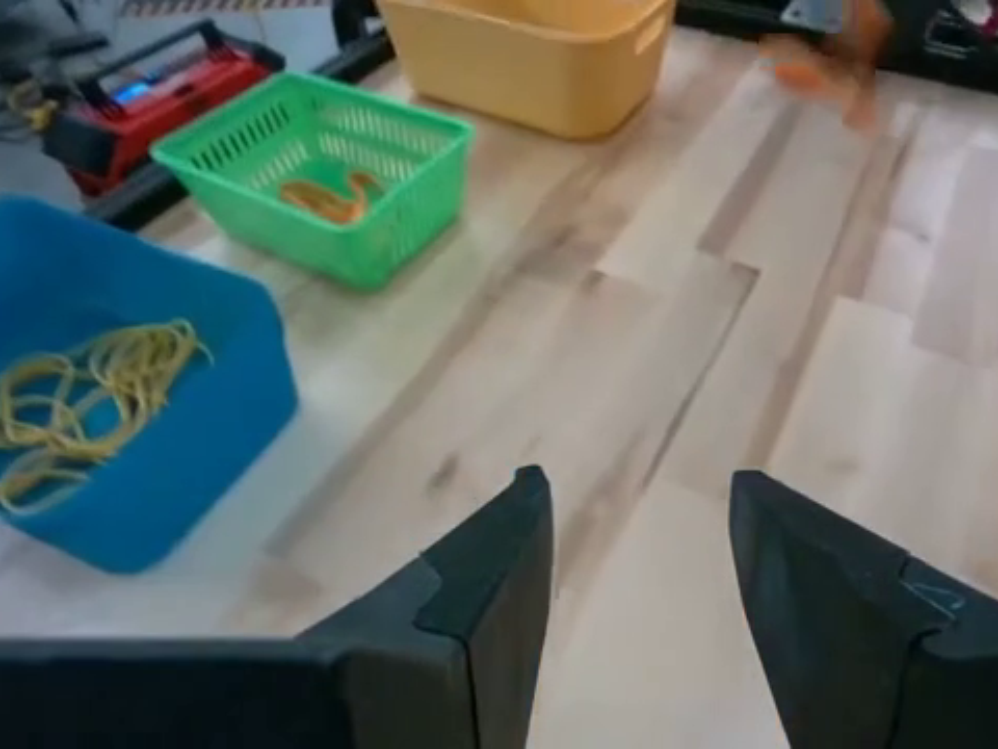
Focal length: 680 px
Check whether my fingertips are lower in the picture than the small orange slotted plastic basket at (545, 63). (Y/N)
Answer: Y
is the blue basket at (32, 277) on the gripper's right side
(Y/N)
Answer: N
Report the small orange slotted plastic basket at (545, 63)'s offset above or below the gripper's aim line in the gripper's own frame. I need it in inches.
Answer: up: 3.9
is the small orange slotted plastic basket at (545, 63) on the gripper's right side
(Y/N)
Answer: N
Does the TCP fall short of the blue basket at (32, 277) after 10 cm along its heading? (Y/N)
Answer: Y
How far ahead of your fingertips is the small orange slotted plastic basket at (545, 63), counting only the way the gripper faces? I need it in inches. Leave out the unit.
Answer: 14.8
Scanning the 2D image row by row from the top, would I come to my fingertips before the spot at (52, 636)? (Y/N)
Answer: Y
